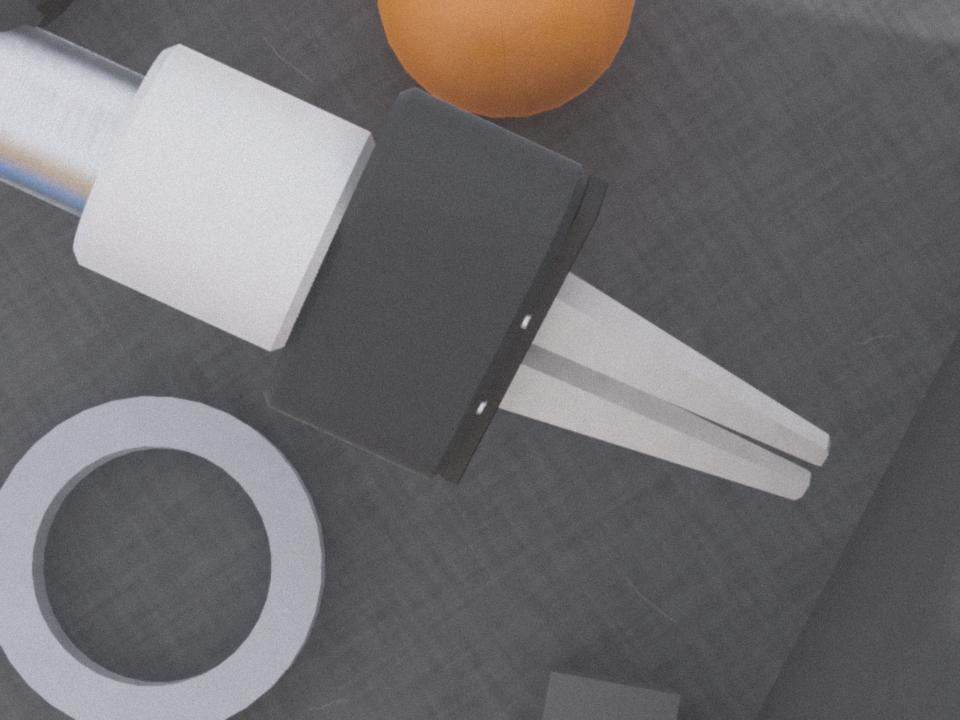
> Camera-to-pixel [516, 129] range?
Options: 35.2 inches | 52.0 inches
35.2 inches
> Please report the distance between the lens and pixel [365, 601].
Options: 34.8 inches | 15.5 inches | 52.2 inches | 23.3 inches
34.8 inches
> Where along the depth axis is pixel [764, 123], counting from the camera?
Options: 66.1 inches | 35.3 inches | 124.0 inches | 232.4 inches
35.3 inches
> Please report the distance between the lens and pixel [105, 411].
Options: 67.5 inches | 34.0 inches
34.0 inches
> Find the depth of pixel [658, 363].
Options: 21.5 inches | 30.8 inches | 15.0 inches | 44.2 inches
30.8 inches
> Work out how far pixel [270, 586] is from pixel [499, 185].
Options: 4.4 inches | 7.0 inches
7.0 inches
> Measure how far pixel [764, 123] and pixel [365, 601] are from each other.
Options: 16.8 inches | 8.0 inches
8.0 inches
